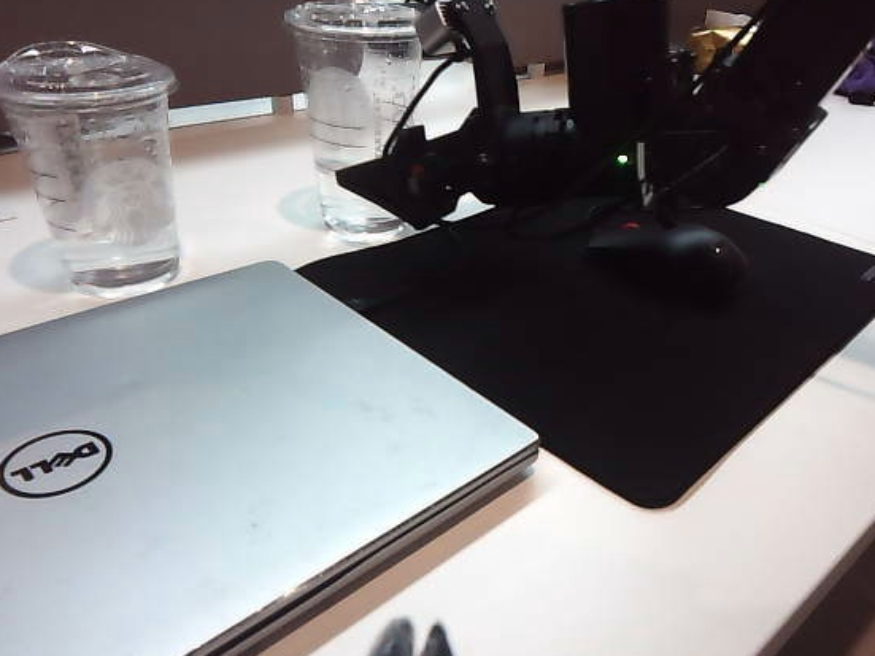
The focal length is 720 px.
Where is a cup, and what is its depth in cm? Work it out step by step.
Location: (84, 105)
Endpoints: (35, 193), (167, 132)
Size in the image = √((167 − 35)² + (193 − 132)²) = 145 px
True size ≈ 7.9 cm
Depth = focal length × true size / size in the image = 720 × 7.9 / 145 = 39.2 cm
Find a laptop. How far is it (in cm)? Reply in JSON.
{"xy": [205, 455], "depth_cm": 29.5}
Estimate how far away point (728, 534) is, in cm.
30.5
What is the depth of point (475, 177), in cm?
46.6
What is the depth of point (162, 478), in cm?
28.2
